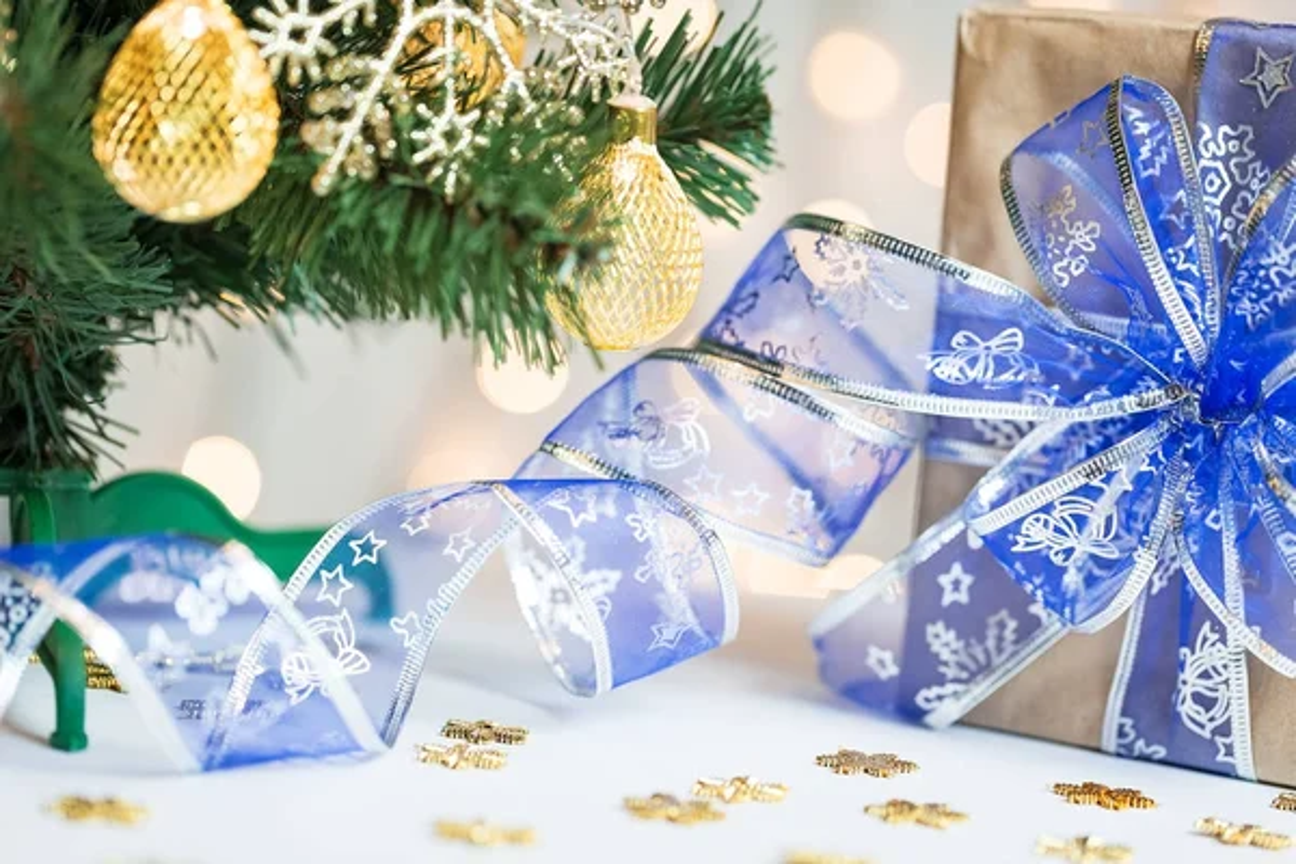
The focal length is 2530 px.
The overall length of the gold snowflake confetti at (916, 813) works out to 1 inch.
Judging from the image, the gold faceted bauble at (636, 240) is about 2 inches long.
